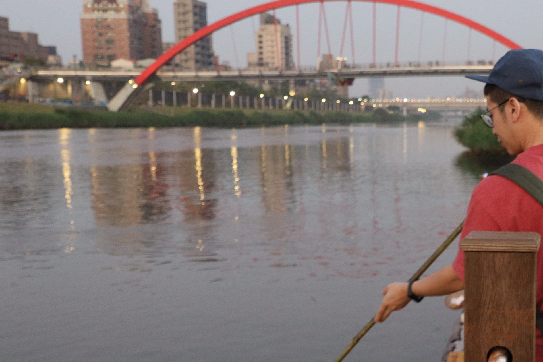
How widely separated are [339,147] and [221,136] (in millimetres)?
19606

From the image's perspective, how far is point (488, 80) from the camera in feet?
7.21

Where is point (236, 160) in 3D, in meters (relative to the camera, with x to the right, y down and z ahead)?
(-1.66, -1.00, 39.96)

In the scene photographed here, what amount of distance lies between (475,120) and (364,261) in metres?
31.0

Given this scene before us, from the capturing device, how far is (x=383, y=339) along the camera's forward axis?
28.2 feet

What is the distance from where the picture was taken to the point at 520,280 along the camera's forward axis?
1515mm

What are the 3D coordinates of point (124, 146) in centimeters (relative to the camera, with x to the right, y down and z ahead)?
(-934, -207, 5253)

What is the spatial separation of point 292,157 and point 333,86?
22.3 meters

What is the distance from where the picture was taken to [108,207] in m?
21.6

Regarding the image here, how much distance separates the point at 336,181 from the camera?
29364 millimetres

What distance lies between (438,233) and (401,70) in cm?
6021

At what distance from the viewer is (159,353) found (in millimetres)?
8393

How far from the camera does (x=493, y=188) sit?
6.54 ft

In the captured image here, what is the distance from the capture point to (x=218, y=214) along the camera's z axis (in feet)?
65.7

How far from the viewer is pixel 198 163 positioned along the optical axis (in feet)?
124

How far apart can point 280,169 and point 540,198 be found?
1277 inches

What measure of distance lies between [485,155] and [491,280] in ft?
132

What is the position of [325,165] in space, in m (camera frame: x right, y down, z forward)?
(2.72, -0.76, 37.84)
